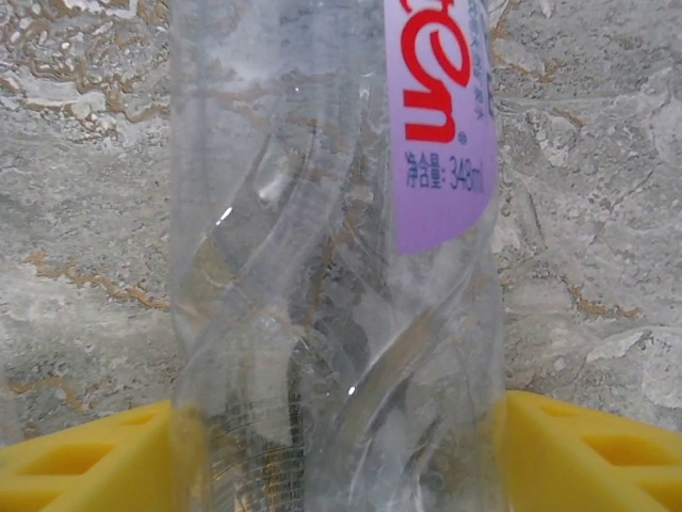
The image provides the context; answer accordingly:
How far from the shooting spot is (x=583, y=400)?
0.099 meters

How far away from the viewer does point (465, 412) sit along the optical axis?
9.0 cm

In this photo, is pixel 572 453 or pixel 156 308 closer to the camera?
pixel 572 453

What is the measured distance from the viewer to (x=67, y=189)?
0.107m

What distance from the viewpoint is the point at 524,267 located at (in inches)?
3.99

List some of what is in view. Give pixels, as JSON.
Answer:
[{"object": "clear bottle", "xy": [320, 267]}]

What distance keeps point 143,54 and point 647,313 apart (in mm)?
143

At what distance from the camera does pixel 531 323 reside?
10.1 centimetres

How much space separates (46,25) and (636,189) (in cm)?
15.7

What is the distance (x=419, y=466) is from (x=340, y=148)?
0.232 feet

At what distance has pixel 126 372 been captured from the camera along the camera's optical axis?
104mm

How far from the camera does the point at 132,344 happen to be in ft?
0.342

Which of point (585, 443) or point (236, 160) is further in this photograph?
point (236, 160)

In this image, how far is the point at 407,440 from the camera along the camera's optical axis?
0.088m

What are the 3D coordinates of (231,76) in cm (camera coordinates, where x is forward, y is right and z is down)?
(10.7, -2.8, -4.6)

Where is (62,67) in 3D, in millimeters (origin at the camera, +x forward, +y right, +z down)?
(108, -74, -50)

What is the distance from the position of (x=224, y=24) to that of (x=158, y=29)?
0.018m

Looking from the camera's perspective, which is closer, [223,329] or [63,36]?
[223,329]
